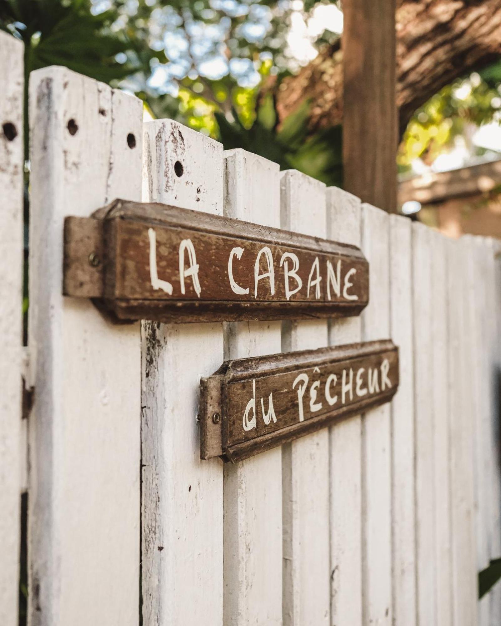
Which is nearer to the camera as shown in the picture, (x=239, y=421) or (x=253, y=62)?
(x=239, y=421)

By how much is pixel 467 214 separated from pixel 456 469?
2033 mm

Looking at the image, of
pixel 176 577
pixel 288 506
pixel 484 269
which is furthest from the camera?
pixel 484 269

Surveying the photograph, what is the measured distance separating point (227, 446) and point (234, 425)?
3cm

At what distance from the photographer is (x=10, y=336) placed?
20.4 inches

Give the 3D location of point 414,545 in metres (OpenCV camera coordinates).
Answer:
(0.49, 0.70, 1.45)

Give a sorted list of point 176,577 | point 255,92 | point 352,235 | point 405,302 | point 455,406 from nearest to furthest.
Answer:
1. point 176,577
2. point 352,235
3. point 405,302
4. point 455,406
5. point 255,92

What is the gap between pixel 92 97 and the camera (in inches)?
23.1

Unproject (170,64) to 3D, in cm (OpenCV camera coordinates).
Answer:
(-55, -171, 333)

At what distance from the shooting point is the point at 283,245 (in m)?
0.83

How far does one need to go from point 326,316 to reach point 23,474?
63 centimetres

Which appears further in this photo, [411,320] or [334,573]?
[411,320]

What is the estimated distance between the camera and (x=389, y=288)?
1364 millimetres

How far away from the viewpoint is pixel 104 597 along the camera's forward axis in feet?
1.97

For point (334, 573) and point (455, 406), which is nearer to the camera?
point (334, 573)

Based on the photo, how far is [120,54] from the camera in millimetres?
2340

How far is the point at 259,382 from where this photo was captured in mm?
769

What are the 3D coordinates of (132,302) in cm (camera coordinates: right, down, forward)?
(-14, -1, 56)

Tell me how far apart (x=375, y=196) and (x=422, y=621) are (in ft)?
4.33

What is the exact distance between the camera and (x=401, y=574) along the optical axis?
1362mm

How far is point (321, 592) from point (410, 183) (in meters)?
3.06

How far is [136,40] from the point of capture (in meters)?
2.47

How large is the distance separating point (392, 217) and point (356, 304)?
1.41ft
